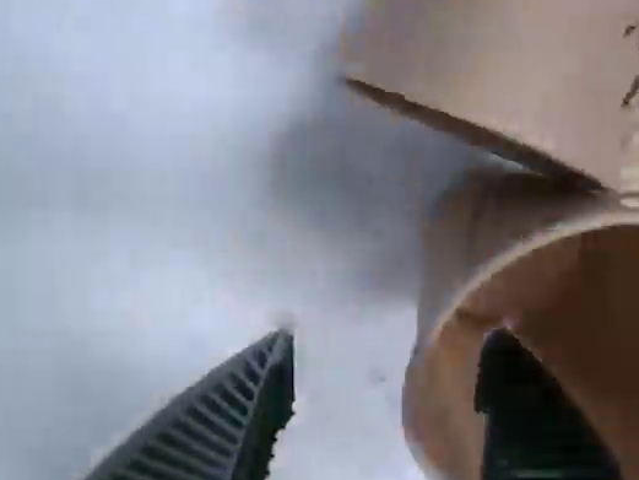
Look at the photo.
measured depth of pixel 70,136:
19.0 cm
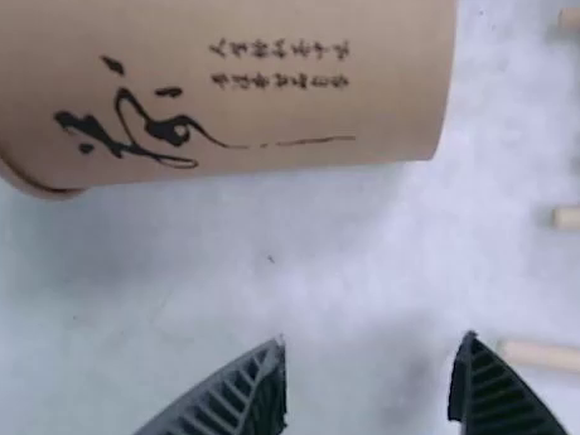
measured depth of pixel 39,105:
9.9 cm
